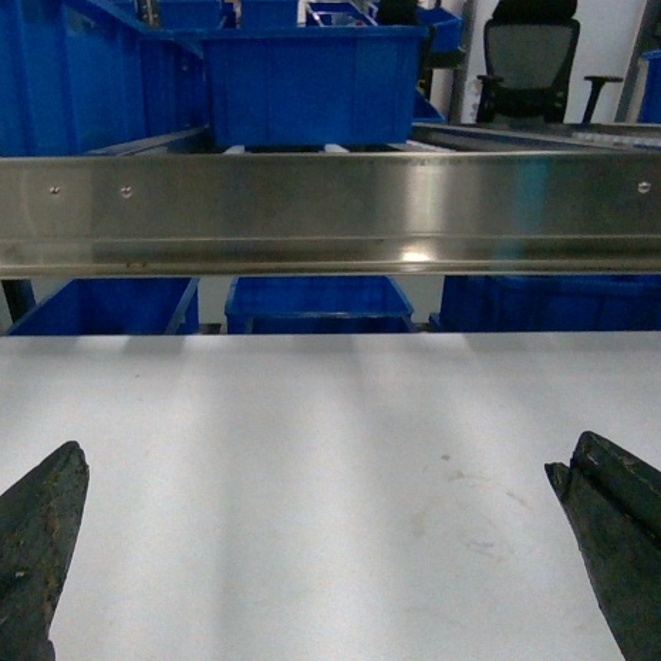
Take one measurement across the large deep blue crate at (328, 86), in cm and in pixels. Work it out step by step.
Physical size ≈ 32.8 cm
Edge pixels: (208, 88), (414, 85)
Size in the image = sqrt((414 - 208)^2 + (88 - 85)^2) = 206 px
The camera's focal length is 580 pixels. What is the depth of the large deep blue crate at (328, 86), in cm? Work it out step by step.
Distance from the camera = focal length * physical size / size in the image = 580 * 32.8 / 206 = 92.3 cm
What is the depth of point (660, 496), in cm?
7.9
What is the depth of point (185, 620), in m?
0.31
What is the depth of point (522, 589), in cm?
32.2
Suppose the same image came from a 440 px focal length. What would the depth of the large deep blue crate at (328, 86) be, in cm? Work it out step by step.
Distance from the camera = focal length * physical size / size in the image = 440 * 32.8 / 206 = 70.1 cm
